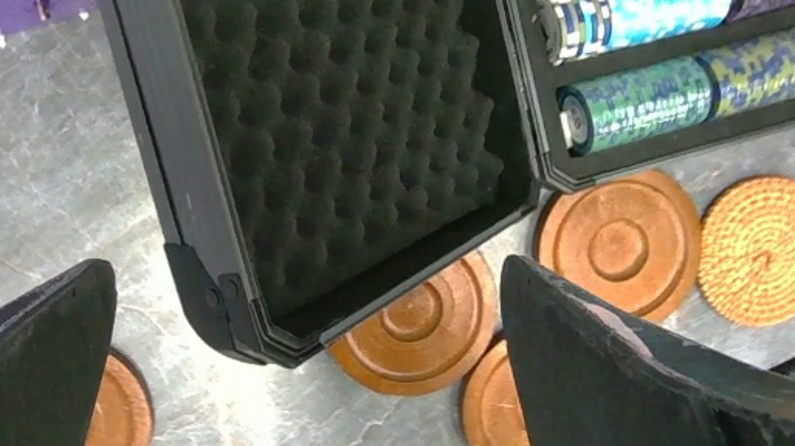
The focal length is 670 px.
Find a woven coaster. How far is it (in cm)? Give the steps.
Location: (769, 234)
Endpoints: (761, 325), (774, 177)
Apparent size = √((774 - 761)² + (325 - 177)²) = 149 px
Physical size ≈ 9.8 cm
Distance from the camera = focal length × physical size / apparent size = 670 × 9.8 / 149 = 44.1 cm
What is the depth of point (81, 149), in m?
0.39
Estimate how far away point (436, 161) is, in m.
0.33
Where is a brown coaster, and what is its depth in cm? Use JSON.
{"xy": [414, 347], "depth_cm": 41.3}
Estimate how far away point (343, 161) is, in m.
0.28
